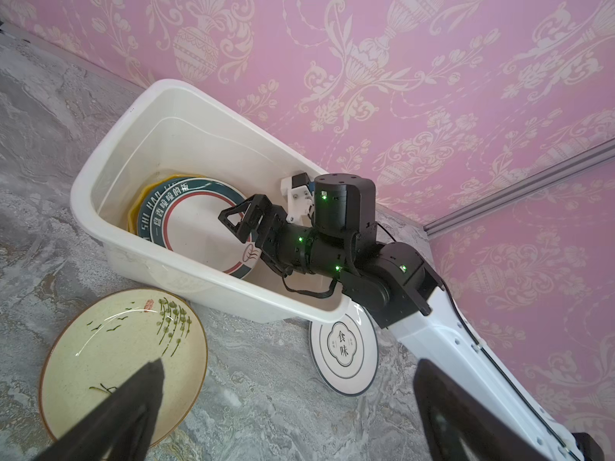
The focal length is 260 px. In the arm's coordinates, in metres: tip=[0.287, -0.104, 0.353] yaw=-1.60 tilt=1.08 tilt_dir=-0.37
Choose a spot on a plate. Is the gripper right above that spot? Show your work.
Plate: pixel (118, 335)
Where the gripper would land: (148, 383)
Gap right in the image ≈ -0.049 m
Gap up in the image ≈ 0.053 m
Image right, in the arm's axes = (cos(yaw), sin(yaw)) = (cos(-1.60), sin(-1.60)) = (-0.029, -1.000)
Image up, in the arm's axes = (-sin(yaw), cos(yaw)) = (1.000, -0.029)
Move = gap right · image right + gap up · image up = -0.049 · (-0.029, -1.000) + 0.053 · (1.000, -0.029) = (0.054, 0.047) m
Target = tip + move = (0.287, -0.104) + (0.054, 0.047) = (0.341, -0.057) m
Length of the move = √(0.054² + 0.047²) = 0.072 m
Lined up (within 0.02 m)? 0.072 ≥ 0.02, so no
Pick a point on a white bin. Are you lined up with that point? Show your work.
White bin: pixel (177, 131)
Where the gripper would land: (148, 383)
Gap right in the image ≈ -0.049 m (measured in the arm's xy plane; from this camera angle, the point appears right of the landing spot)
Gap up in the image ≈ 0.312 m
Image right, in the arm's axes = (cos(yaw), sin(yaw)) = (cos(-1.60), sin(-1.60)) = (-0.029, -1.000)
Image up, in the arm's axes = (-sin(yaw), cos(yaw)) = (1.000, -0.029)
Move = gap right · image right + gap up · image up = -0.049 · (-0.029, -1.000) + 0.312 · (1.000, -0.029) = (0.313, 0.040) m
Target = tip + move = (0.287, -0.104) + (0.313, 0.040) = (0.600, -0.064) m
Length of the move = √(0.313² + 0.040²) = 0.316 m
Lined up (within 0.02 m)? 0.316 ≥ 0.02, so no
